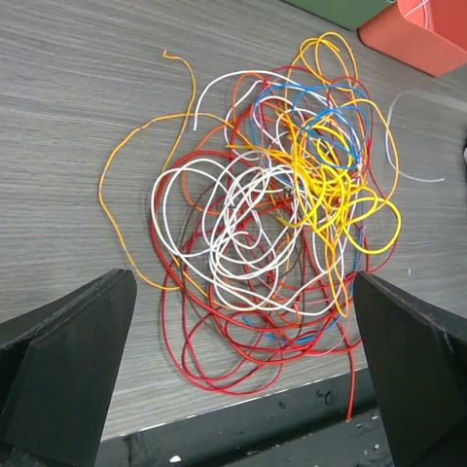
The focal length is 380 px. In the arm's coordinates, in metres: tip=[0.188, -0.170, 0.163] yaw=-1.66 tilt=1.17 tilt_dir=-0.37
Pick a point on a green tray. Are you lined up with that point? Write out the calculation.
Green tray: at (349, 14)
Where the gripper would land if lowered vertically: (128, 298)
Gap right in the picture: about 0.217 m
Gap up in the picture: about 0.320 m
Picture right, in the arm's axes = (cos(yaw), sin(yaw)) = (cos(-1.66), sin(-1.66)) = (-0.089, -0.996)
Picture up, in the arm's axes = (-sin(yaw), cos(yaw)) = (0.996, -0.089)
Move = gap right * picture right + gap up * picture up = 0.217 * (-0.089, -0.996) + 0.320 * (0.996, -0.089) = (0.299, -0.245) m
Target = tip + move = (0.188, -0.170) + (0.299, -0.245) = (0.487, -0.415) m
Length of the move = sqrt(0.299^2 + (-0.245)^2) = 0.387 m
Lined up (within 0.02 m)? 0.387 >= 0.02, so no
